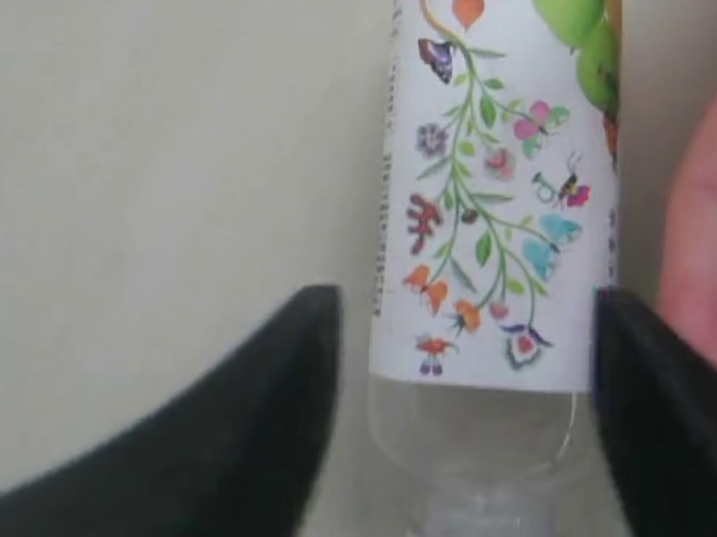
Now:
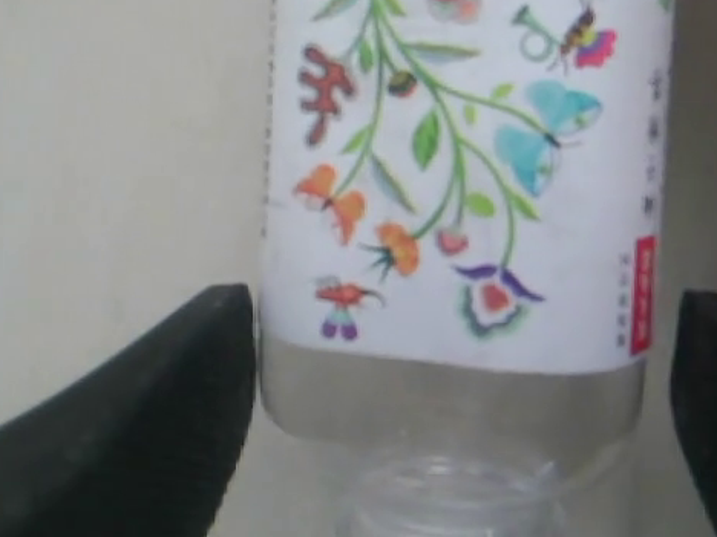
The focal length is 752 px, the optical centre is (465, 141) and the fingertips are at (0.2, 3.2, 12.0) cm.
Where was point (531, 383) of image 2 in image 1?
[546, 400]
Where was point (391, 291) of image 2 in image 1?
[463, 343]
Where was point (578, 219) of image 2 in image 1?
[570, 296]
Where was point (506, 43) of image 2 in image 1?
[529, 193]
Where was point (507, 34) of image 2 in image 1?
[529, 187]
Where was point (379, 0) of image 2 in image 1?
[456, 168]
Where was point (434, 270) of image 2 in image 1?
[489, 328]
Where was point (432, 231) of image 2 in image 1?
[487, 304]
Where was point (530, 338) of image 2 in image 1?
[546, 370]
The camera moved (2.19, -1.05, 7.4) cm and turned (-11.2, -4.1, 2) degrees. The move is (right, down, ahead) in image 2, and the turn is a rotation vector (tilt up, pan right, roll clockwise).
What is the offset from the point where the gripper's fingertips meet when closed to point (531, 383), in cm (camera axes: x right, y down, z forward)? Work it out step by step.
Same point in image 1: (546, 400)
Lens distortion: small
With the camera's turn undone = (546, 400) rotated by (11.2, 4.1, -2) degrees = (602, 242)
Shift in y = 242 - 383 = -141 px
Pixels from centre = 242 - 141 = 101 px
Depth = (focal length * move down - pixels from centre * move ahead) / shift = (752 * (-1.05) - 101 * 7.4) / (-141) = (-789.6 - 747.4) / (-141) = -1537 / (-141) = 10.9 cm
Right of the camera = (x - centre x) * depth / focal length = (531 - 465) * 10.9 / 752 = 1.0 cm
Down from the camera = (y - centre y) * depth / focal length = (383 - 141) * 10.9 / 752 = 3.5 cm
From the fingertips = (right, down, depth) - fingertips = (1.0, 3.5, 10.9) - (0.2, 3.2, 12.0) = (0.8, 0.3, -1.1) cm
Between the fingers? yes
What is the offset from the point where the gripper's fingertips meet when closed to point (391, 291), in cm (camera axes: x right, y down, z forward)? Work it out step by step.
Same point in image 1: (463, 343)
Lens distortion: small
With the camera's turn undone = (463, 343) rotated by (11.2, 4.1, -2) degrees = (521, 191)
Shift in x = 521 - 391 = 130 px
Pixels from centre = 521 - 465 = 56 px
Depth = (focal length * move right - pixels from centre * move ahead) / shift = (752 * 2.19 - 56 * 7.4) / 130 = (1646.88 - 414.4) / 130 = 1232.48 / 130 = 9.5 cm
Right of the camera = (x - centre x) * depth / focal length = (391 - 465) * 9.5 / 752 = -0.9 cm
Down from the camera = (y - centre y) * depth / focal length = (291 - 141) * 9.5 / 752 = 1.9 cm
From the fingertips = (right, down, depth) - fingertips = (-0.9, 1.9, 9.5) - (0.2, 3.2, 12.0) = (-1.1, -1.3, -2.5) cm
Between the fingers? no
